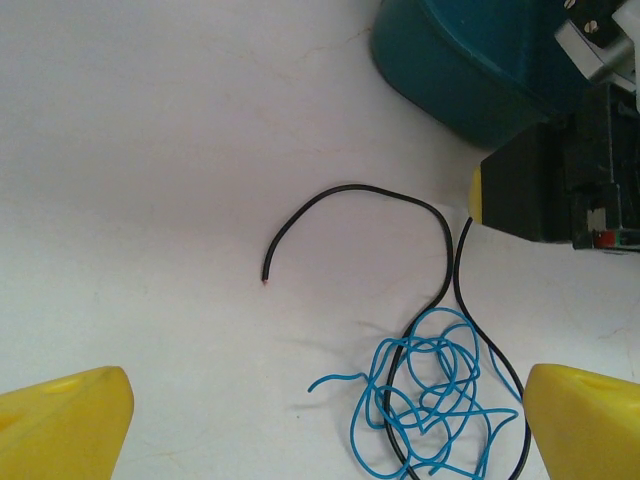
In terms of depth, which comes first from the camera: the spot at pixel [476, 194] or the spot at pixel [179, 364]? The spot at pixel [179, 364].
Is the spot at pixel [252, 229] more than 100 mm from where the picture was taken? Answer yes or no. Yes.
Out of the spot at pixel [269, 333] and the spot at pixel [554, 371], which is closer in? The spot at pixel [554, 371].
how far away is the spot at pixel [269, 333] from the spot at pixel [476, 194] 137 mm.
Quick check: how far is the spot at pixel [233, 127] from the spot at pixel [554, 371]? 185 mm.
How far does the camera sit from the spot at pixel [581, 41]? 190 mm.
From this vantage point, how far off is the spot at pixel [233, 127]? 213 mm.
